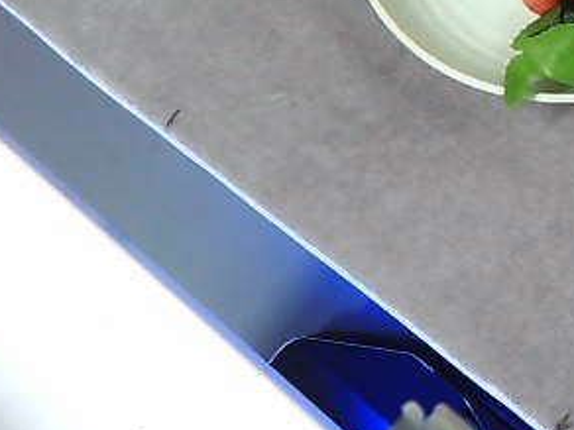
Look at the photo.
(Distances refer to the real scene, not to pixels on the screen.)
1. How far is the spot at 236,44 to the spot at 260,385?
Approximately 15.5 centimeters.
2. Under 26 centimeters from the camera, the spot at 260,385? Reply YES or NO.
NO
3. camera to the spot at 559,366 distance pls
About 32.2 centimeters from the camera.
